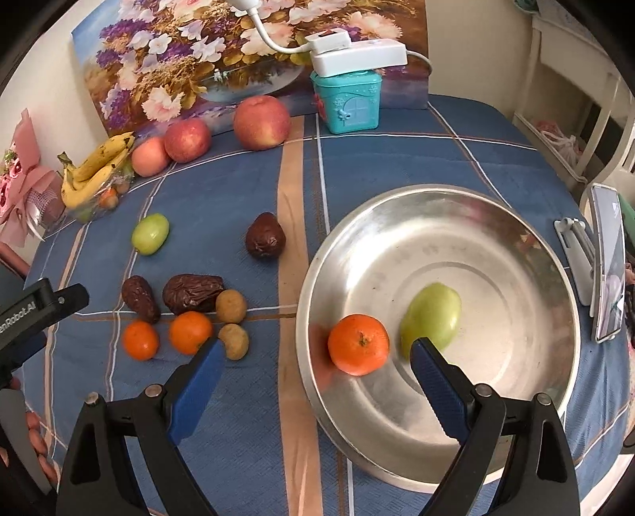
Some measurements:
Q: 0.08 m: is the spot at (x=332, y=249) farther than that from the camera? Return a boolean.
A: True
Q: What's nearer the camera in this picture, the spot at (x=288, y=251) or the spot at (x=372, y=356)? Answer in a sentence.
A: It's the spot at (x=372, y=356).
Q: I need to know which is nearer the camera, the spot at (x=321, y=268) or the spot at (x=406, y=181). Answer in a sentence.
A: Pretty sure it's the spot at (x=321, y=268).
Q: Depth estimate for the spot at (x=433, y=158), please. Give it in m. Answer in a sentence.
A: The camera is 0.241 m from the spot at (x=433, y=158).
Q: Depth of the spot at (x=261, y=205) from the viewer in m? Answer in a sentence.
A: That's 0.231 m.
